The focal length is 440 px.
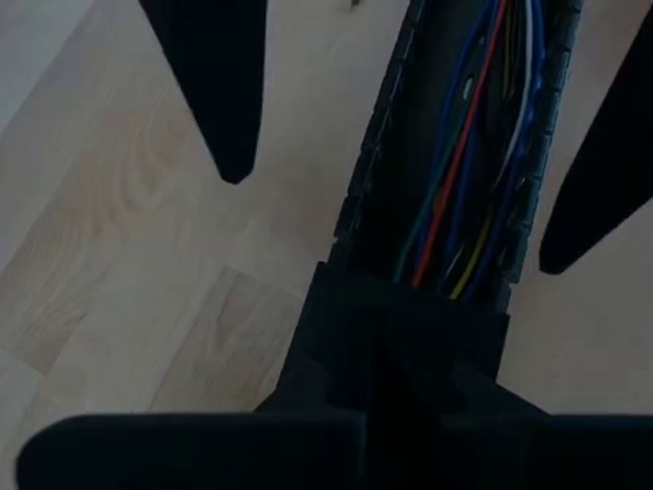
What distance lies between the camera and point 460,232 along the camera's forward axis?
4.81 inches

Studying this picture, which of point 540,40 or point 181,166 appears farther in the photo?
point 181,166

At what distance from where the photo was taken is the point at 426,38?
0.131m

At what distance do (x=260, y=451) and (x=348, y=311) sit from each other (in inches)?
3.14

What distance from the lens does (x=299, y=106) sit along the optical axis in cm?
16.8

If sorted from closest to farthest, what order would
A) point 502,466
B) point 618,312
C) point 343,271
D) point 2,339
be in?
point 502,466
point 343,271
point 618,312
point 2,339

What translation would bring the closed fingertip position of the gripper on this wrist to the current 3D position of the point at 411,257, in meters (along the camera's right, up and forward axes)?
(0.013, 0.015, 0.014)

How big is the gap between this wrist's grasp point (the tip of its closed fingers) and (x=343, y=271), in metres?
0.016

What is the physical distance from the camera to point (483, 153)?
12.5 centimetres

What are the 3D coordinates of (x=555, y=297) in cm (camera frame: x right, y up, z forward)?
(7.5, -1.7, 14.4)

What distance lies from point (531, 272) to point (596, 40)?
0.295 feet

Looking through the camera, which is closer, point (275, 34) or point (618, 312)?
point (618, 312)

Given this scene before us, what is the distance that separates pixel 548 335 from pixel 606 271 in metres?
0.028

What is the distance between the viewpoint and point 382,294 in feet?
0.380

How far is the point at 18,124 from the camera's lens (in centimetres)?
18.2

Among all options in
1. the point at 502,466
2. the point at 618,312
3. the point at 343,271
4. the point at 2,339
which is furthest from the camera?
the point at 2,339

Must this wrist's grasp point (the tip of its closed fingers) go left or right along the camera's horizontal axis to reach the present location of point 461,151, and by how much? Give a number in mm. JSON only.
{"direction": "right", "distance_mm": 28}

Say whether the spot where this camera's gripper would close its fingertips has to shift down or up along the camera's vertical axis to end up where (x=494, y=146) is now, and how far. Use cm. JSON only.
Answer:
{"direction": "up", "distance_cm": 4.7}

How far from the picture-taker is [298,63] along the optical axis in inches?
6.76

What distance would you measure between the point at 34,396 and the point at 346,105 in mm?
157

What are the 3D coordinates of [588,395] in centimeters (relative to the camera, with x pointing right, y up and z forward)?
(8.1, -4.7, 13.7)

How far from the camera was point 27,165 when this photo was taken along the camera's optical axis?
6.99 inches

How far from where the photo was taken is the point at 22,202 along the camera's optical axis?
17.5 cm

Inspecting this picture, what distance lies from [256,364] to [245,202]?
5.8 centimetres

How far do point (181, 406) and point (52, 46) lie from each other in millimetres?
159

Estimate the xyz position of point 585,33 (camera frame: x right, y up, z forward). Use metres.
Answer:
(0.095, 0.077, 0.161)

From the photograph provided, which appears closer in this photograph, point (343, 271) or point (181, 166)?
point (343, 271)
